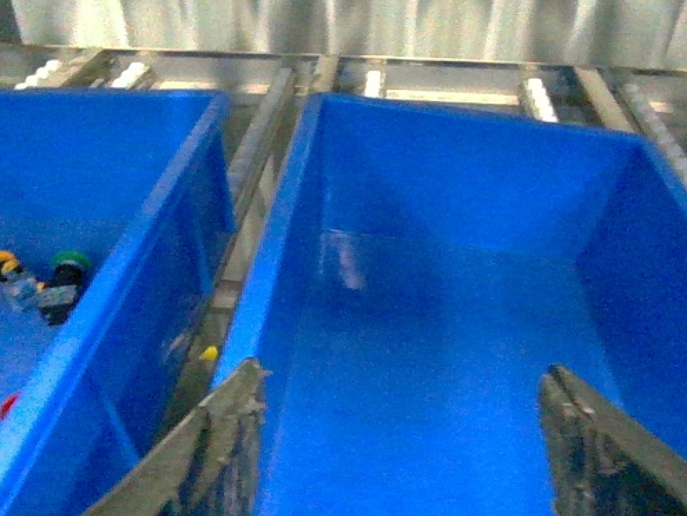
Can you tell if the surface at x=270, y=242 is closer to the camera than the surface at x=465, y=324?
yes

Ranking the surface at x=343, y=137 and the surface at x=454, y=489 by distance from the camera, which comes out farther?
the surface at x=343, y=137

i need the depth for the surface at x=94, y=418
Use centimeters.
roughly 32.3 centimeters

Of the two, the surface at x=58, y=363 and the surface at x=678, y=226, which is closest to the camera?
the surface at x=58, y=363

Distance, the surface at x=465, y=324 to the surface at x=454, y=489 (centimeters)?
roughly 18.3 centimeters

